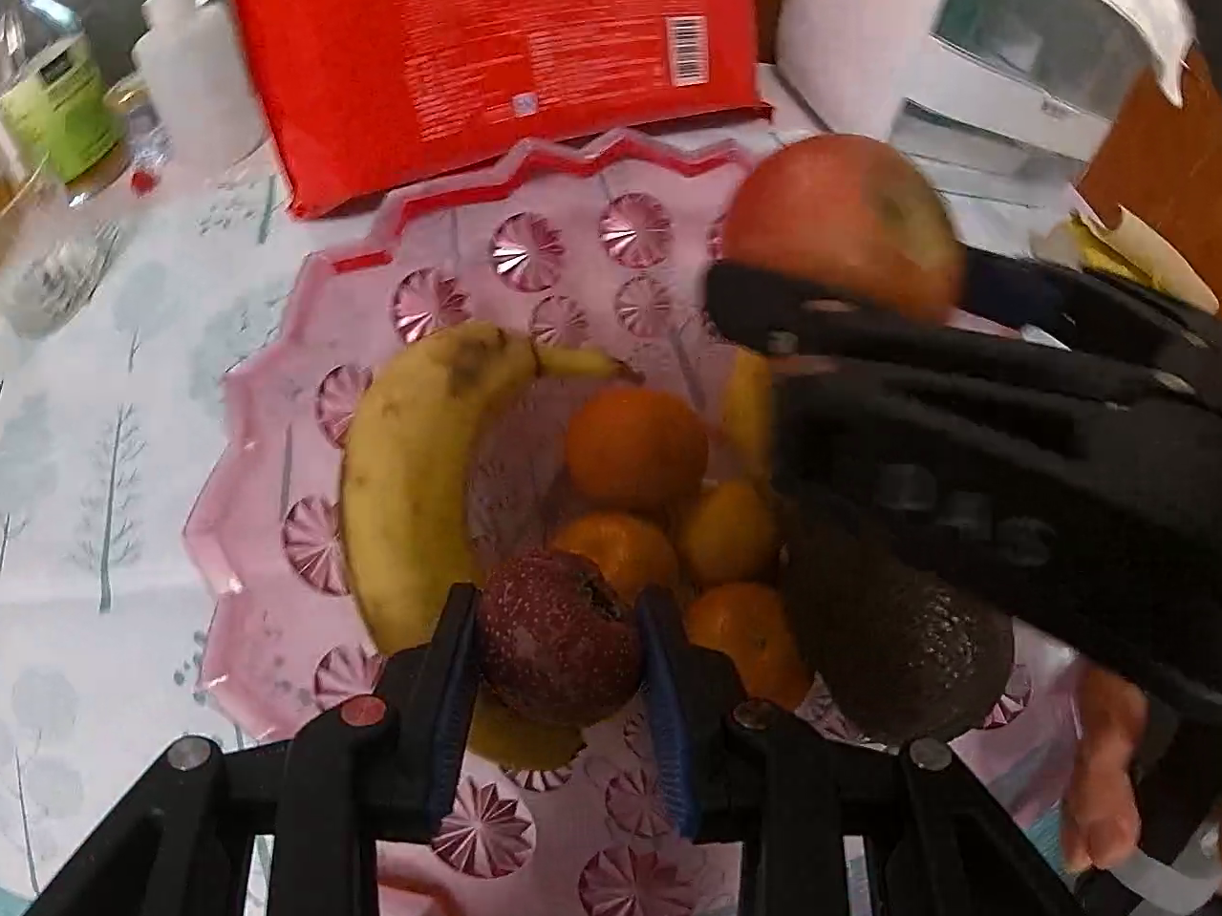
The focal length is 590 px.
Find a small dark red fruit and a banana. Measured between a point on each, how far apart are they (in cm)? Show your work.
Small dark red fruit: at (555, 636), depth ≈ 9.9 cm
Banana: at (402, 485), depth ≈ 13.8 cm
Difference in the image plane ≈ 4.4 cm
Depth difference = 13.8 − 9.9 = 3.9 cm
Straight-line distance = √(difference in the image plane² + depth difference²) = √(4.4² + 3.9²) = 5.9 cm
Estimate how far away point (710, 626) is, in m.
0.153
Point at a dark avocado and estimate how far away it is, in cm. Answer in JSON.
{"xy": [899, 658], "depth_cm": 11.7}
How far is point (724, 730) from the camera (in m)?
0.076
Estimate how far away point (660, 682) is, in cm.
9.2
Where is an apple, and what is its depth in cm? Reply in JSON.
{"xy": [842, 227], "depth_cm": 10.9}
